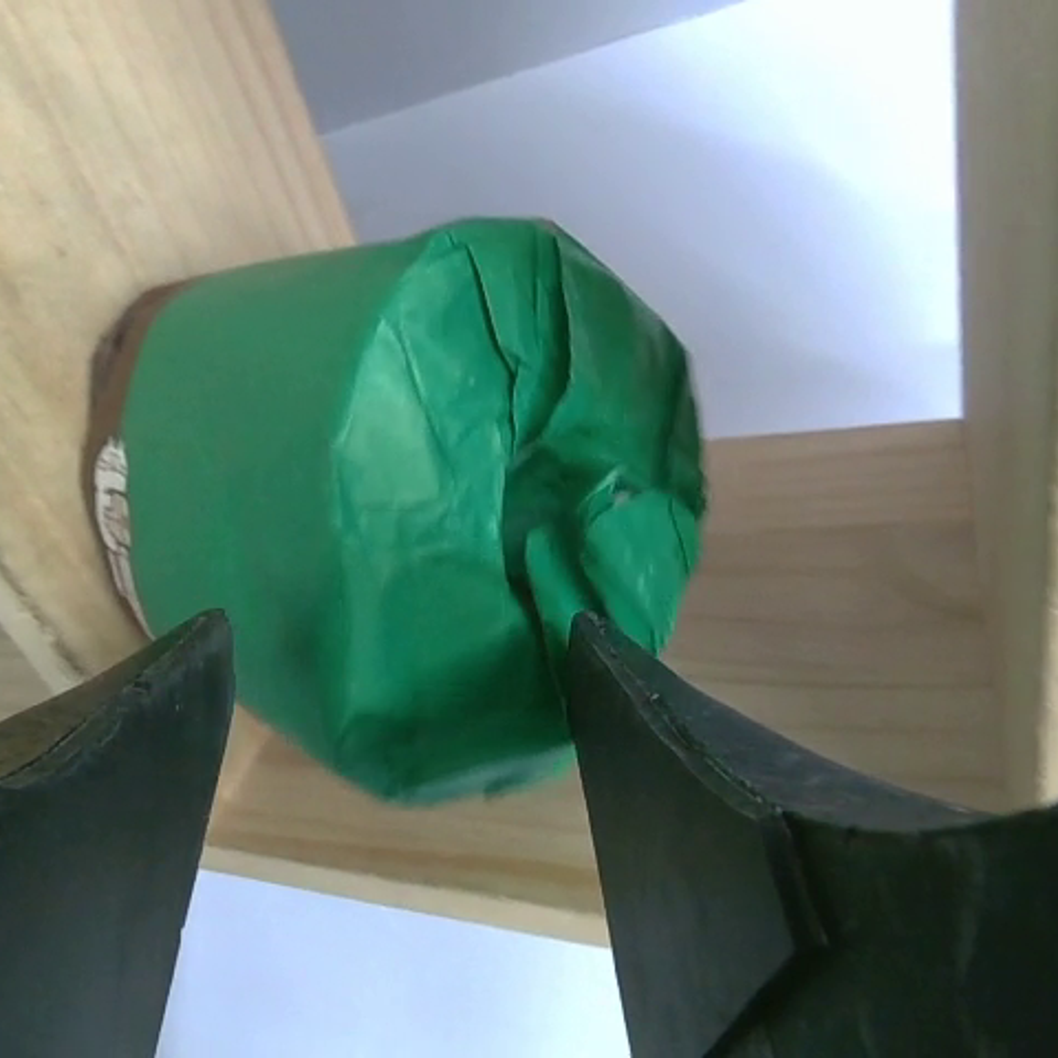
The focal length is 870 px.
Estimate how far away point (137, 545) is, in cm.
20.1
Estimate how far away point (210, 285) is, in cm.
20.2
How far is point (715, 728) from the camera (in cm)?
9.2
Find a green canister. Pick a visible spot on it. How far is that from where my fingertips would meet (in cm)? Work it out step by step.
Where the fingertips would meet: pixel (397, 632), depth ~ 14.9 cm
Green canister: pixel (391, 486), depth ~ 14.1 cm
Forward = object depth - fingertip depth = 14.1 - 14.9 = -0.8 cm
Right of the fingertips ~ -0.1 cm
Down from the fingertips ~ -2.5 cm
Distance = sqrt(forward**2 + right**2 + down**2) = sqrt((-0.8)**2 + (-0.1)**2 + (-2.5)**2) = 2.6 cm
